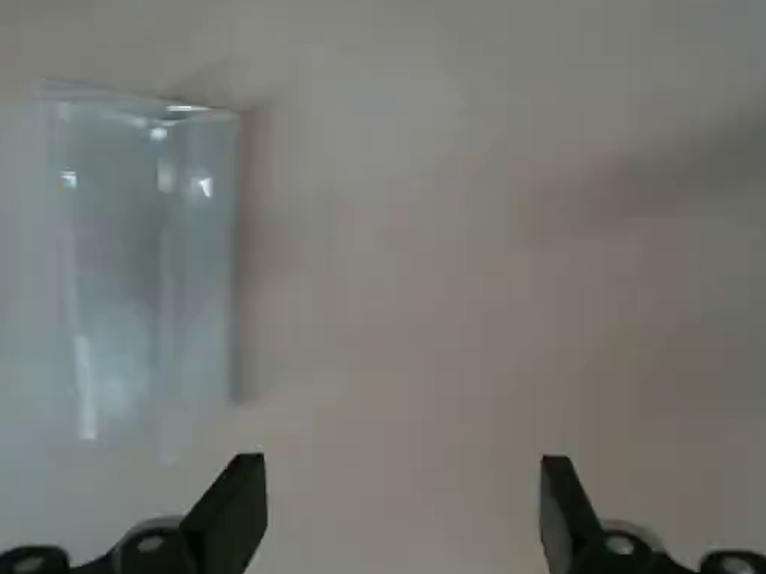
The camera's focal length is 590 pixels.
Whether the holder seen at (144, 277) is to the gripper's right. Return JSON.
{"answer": false}
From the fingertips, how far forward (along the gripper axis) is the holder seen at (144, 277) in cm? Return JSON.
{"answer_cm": 28.5}
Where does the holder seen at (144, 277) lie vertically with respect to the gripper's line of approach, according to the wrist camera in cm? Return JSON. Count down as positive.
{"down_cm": -1.9}
